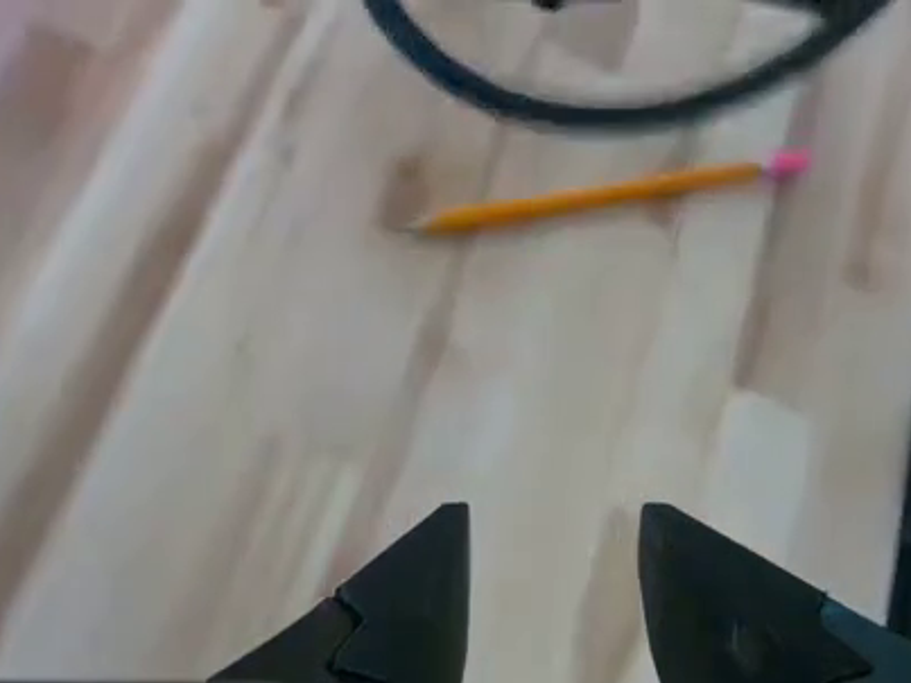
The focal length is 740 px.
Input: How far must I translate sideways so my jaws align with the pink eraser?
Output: Right by 128 mm.
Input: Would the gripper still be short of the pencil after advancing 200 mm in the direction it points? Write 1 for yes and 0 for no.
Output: 1
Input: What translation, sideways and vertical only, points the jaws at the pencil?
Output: Right by 61 mm, then up by 40 mm.
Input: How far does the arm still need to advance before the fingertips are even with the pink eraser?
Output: 268 mm.
